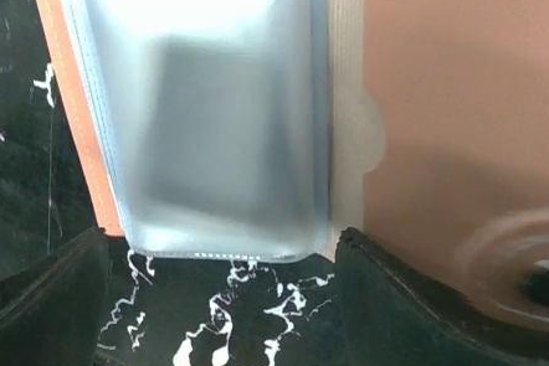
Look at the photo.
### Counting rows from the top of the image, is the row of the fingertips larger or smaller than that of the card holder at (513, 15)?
larger

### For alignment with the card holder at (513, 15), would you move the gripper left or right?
right

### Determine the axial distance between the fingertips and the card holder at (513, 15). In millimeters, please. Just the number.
9

